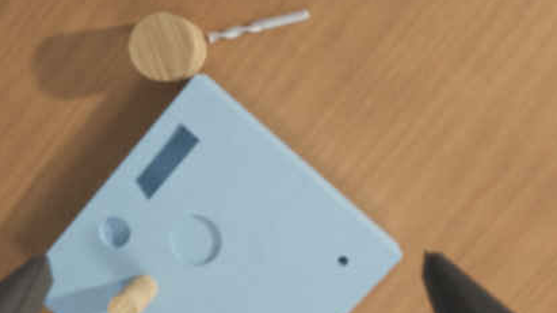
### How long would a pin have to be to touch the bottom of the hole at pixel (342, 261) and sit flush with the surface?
approximately 0.9 centimetres

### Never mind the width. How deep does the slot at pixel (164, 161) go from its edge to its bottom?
approximately 2.1 centimetres

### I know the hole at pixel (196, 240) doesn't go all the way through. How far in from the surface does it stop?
approximately 0.3 centimetres

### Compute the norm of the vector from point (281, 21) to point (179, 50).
approximately 7.2 centimetres

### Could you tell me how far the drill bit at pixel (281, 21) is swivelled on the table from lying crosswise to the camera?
approximately 12°

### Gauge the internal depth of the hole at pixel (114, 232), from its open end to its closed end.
approximately 0.6 centimetres

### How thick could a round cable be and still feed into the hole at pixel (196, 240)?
approximately 3.5 centimetres

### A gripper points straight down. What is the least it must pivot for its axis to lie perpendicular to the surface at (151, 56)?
approximately 0°

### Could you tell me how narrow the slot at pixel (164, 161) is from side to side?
approximately 1.8 centimetres

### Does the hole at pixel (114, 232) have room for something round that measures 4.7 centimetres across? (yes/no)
no

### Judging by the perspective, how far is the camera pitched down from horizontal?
approximately 82°

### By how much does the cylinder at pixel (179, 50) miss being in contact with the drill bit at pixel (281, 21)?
approximately 0.4 centimetres

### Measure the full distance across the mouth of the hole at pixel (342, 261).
approximately 0.7 centimetres

